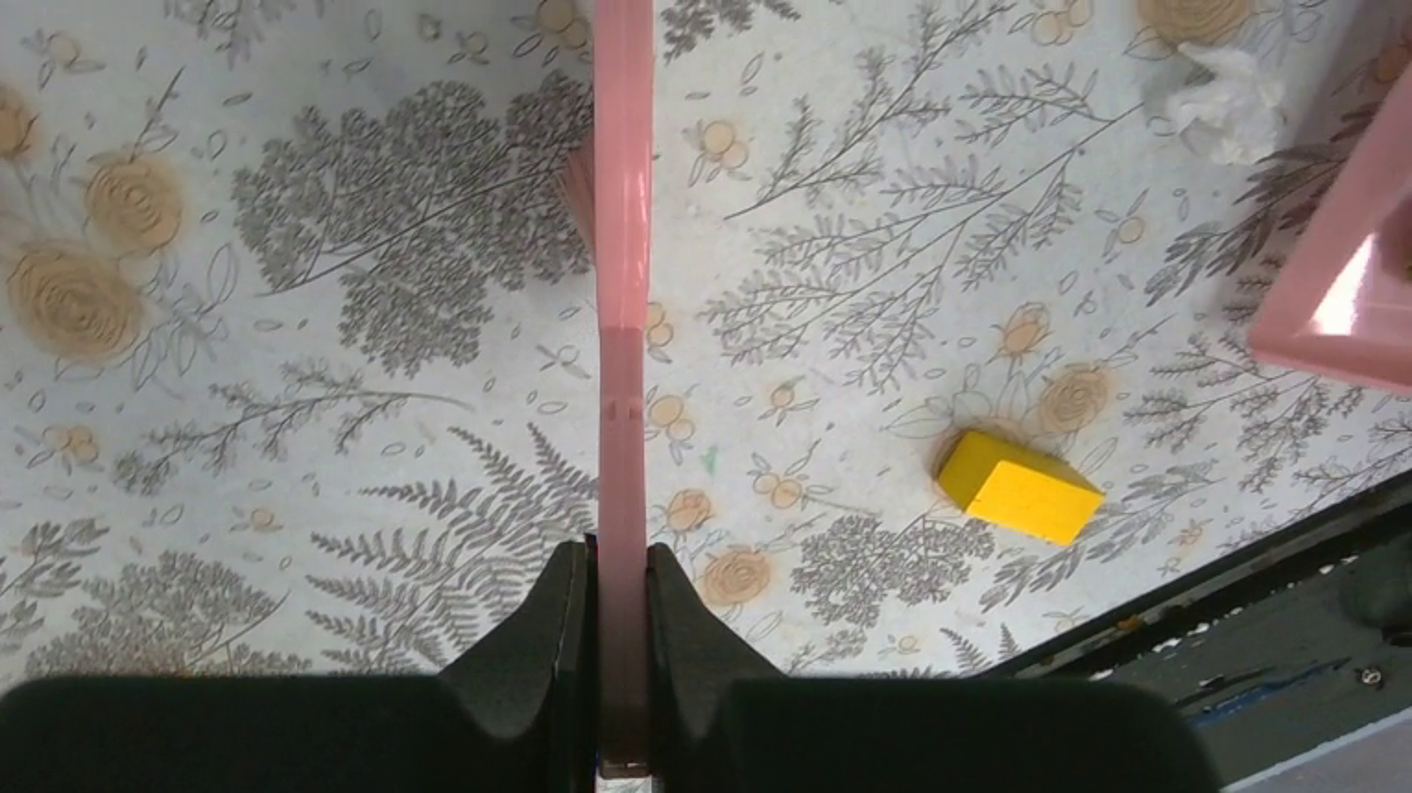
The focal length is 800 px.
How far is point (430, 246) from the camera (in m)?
0.26
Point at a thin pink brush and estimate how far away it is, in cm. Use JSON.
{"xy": [615, 231], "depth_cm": 11.4}
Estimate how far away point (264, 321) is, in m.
0.26
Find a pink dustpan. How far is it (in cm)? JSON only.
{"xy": [1333, 323], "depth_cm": 28.4}
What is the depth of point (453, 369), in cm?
27.6
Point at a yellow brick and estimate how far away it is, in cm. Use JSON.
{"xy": [1006, 484], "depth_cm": 28.8}
